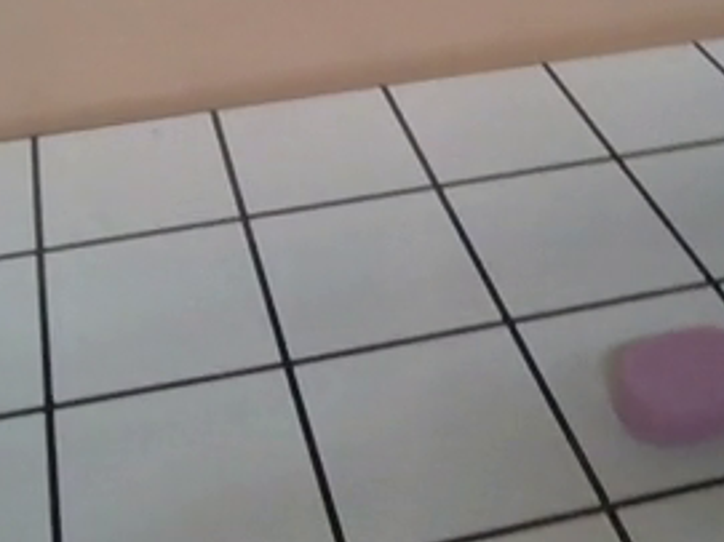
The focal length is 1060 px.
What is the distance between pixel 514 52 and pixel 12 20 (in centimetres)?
29.1

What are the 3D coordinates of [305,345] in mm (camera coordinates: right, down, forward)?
(-24, 32, 459)

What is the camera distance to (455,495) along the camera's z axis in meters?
0.40

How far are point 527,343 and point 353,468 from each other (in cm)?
10.0

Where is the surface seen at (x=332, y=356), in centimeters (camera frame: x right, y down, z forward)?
(-1.3, 3.6, 45.5)

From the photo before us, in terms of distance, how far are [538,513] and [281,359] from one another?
12.5 centimetres

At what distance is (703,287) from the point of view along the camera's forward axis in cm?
48.8

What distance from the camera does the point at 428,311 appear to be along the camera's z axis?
47.5cm

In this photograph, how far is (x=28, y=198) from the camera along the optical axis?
0.53 metres

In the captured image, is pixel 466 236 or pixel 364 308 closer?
pixel 364 308

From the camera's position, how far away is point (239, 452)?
417 mm

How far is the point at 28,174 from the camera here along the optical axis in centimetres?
54.6

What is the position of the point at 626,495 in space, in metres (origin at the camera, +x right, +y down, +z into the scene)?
(0.099, 0.084, 0.404)

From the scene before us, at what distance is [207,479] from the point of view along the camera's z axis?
0.41 meters

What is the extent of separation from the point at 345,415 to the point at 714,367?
146 millimetres

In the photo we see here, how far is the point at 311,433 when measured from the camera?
42.4cm

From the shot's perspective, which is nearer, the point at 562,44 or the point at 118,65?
the point at 118,65

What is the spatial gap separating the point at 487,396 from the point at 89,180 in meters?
0.24

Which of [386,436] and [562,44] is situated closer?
[386,436]

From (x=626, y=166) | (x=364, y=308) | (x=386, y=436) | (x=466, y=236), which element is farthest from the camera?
(x=626, y=166)

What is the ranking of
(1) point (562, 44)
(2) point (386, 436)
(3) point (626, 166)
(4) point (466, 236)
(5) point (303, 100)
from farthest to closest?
(1) point (562, 44) > (5) point (303, 100) > (3) point (626, 166) > (4) point (466, 236) > (2) point (386, 436)

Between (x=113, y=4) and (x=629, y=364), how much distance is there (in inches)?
12.52

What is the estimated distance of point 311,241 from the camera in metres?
0.51
